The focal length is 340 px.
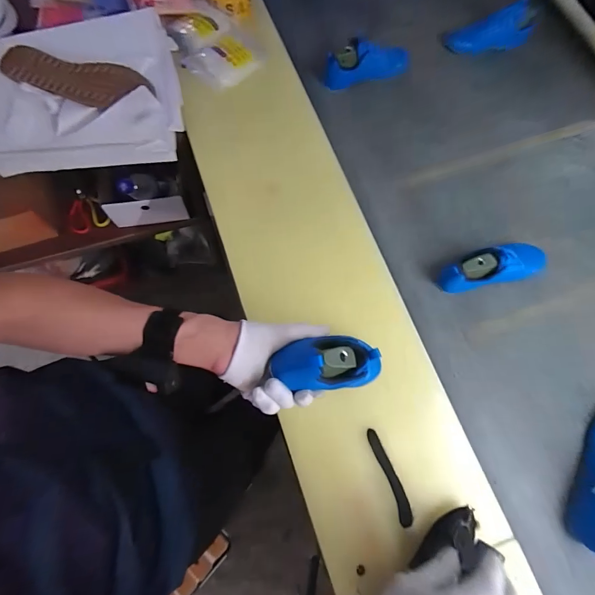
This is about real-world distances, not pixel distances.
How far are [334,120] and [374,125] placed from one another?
96 mm

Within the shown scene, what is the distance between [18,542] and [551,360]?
772 millimetres

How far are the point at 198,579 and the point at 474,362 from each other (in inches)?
23.58

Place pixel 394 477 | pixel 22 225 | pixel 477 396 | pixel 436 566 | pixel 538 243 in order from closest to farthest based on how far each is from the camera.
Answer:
1. pixel 436 566
2. pixel 394 477
3. pixel 477 396
4. pixel 538 243
5. pixel 22 225

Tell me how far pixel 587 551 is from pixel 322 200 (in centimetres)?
71.2

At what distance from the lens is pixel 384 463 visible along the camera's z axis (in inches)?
19.90

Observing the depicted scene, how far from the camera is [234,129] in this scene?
680mm

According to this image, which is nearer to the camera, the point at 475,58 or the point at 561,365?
the point at 561,365

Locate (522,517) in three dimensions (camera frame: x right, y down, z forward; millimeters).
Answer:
(361, 355, 556)

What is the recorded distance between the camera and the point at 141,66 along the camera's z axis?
721 millimetres

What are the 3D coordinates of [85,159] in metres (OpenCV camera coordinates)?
(-0.408, -0.266, 0.651)

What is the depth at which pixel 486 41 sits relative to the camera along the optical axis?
89.1cm

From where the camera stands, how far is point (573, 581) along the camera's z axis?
51.5 centimetres

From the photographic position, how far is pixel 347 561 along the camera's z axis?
471mm

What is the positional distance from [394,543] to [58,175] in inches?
42.54

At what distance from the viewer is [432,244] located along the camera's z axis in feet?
2.35

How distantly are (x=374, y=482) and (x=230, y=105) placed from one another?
72.2 centimetres

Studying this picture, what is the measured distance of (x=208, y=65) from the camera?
746 millimetres

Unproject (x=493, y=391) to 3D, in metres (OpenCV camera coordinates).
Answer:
(0.349, 0.168, 0.619)

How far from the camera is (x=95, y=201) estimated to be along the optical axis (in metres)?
0.96

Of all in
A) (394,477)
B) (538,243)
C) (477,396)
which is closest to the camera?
(394,477)

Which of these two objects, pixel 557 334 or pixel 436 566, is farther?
pixel 557 334

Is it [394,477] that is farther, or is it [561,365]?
[561,365]
